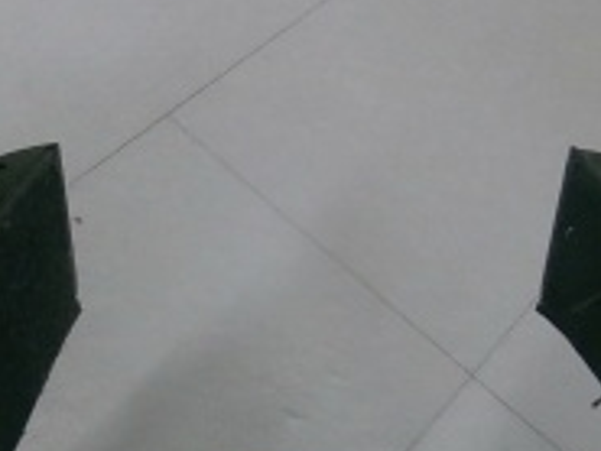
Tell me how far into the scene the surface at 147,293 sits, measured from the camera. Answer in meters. 0.145
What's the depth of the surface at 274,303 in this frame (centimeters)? 14.8
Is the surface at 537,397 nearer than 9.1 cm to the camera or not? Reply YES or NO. NO
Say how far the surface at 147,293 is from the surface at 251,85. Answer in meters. 0.062
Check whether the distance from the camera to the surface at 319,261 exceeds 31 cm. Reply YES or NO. NO
